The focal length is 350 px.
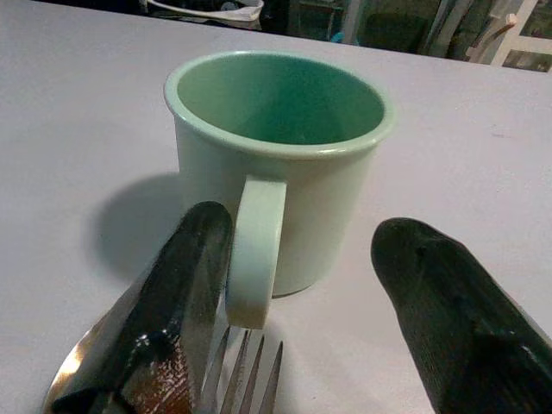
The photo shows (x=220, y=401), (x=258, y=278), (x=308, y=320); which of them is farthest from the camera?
(x=308, y=320)

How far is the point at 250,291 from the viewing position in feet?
0.302

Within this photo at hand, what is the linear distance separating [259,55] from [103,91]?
184mm

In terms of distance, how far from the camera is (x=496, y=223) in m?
0.217

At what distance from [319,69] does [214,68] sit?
0.050m

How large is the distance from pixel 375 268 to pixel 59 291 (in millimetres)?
128

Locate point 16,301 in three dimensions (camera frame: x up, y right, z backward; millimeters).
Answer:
(-40, -103, -139)

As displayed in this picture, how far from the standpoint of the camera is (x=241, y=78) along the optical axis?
0.172m

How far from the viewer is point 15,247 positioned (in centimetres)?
15.9

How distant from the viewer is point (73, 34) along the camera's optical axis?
39.1 cm

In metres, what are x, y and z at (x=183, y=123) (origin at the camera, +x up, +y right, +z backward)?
(0.027, -0.032, -0.119)

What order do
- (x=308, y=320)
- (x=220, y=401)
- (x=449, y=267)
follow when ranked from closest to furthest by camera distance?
(x=449, y=267) < (x=220, y=401) < (x=308, y=320)

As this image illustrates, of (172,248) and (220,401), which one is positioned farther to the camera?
(220,401)

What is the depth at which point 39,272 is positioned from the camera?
0.494ft

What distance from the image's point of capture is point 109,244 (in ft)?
0.551

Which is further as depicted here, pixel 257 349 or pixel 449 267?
pixel 257 349

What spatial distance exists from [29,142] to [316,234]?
7.85 inches

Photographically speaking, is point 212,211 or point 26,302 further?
point 26,302

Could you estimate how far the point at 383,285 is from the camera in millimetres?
96

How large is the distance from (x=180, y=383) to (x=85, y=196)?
0.528 ft

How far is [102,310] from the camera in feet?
0.462

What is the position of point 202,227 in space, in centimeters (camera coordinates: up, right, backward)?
(-0.6, -1.8, -8.3)

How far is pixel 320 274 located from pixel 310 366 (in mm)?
41
